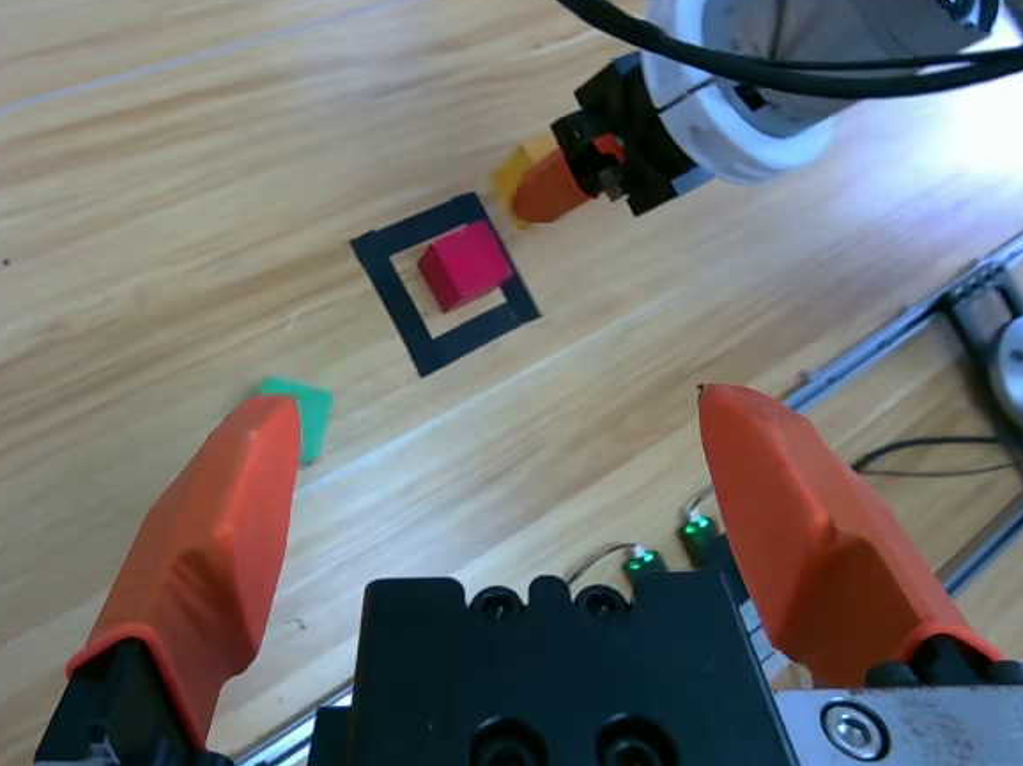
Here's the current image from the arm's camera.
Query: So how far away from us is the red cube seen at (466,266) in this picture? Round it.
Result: 44 cm.
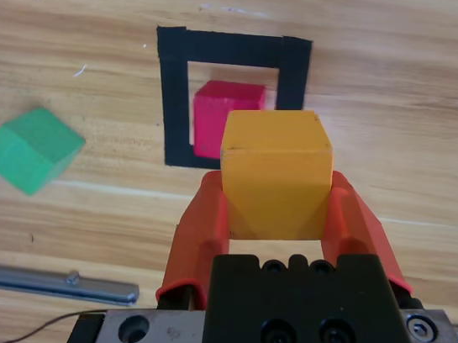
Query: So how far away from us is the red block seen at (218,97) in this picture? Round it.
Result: 19 cm.
